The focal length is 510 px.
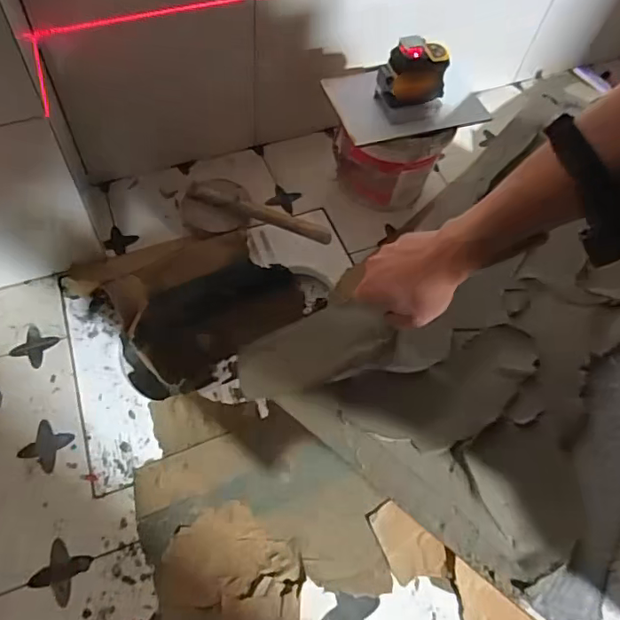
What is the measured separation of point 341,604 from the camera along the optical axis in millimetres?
840

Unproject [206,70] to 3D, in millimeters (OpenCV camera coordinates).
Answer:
(-231, -532, 1062)

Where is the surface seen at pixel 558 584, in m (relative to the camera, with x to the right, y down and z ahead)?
(0.240, 0.264, 0.559)

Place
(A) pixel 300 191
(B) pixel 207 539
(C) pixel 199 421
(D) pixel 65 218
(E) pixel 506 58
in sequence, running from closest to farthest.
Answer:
1. (B) pixel 207 539
2. (C) pixel 199 421
3. (D) pixel 65 218
4. (A) pixel 300 191
5. (E) pixel 506 58

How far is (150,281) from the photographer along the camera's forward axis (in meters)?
1.022

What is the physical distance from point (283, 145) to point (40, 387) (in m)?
0.816

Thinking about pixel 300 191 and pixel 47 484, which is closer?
pixel 47 484

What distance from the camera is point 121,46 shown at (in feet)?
3.069

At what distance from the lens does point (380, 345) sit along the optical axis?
0.584 metres

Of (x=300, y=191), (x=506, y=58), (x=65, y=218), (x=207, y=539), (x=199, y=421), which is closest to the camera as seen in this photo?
(x=207, y=539)

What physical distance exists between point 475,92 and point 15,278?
4.392 ft

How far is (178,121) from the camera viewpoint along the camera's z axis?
116.0 cm

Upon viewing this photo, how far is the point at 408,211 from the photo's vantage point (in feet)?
4.002

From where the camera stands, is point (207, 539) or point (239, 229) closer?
point (207, 539)

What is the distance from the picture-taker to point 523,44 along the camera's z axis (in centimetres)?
144.1

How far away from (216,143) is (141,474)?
31.19 inches

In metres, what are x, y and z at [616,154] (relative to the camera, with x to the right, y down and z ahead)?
(0.215, -0.113, 0.373)

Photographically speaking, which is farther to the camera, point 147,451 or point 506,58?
point 506,58

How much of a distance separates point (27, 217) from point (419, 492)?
92.7 centimetres

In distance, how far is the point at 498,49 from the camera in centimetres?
145.5

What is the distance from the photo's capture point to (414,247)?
1.603 ft

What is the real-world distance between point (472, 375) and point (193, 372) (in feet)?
2.169

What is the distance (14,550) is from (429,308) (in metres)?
0.770
